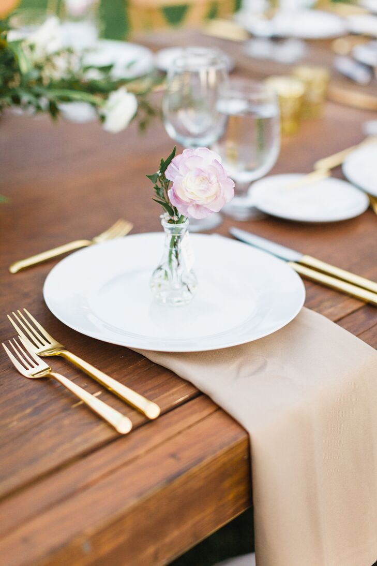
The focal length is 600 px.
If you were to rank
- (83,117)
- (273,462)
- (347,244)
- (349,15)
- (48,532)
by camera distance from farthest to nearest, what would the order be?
(349,15)
(83,117)
(347,244)
(273,462)
(48,532)

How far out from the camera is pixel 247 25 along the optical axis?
2.04 metres

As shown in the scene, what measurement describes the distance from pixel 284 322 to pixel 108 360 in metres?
0.18

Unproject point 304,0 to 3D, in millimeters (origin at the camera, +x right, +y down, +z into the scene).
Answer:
(432, -1049, 2234)

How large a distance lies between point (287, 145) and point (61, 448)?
0.91 metres

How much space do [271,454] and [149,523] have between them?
0.12 m

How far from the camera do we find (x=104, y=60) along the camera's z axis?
1602mm

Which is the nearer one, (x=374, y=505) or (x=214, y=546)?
(x=374, y=505)

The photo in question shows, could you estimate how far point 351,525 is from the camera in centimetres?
58

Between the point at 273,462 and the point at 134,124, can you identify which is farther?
the point at 134,124

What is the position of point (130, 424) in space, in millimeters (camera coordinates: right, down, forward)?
(-49, 118, 503)

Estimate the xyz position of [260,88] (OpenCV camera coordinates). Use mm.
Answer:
(115, -309, 956)

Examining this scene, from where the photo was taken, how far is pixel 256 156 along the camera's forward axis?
949 mm

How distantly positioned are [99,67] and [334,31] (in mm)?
1322

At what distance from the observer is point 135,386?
56cm

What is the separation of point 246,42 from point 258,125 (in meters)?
1.17

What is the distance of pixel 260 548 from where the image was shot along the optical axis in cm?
53

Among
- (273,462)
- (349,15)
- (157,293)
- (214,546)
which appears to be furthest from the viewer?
(349,15)

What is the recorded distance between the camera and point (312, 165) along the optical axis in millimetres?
1146

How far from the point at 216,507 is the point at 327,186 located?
0.65 metres

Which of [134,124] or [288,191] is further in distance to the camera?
[134,124]

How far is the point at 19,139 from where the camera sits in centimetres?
126

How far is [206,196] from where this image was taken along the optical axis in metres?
0.56
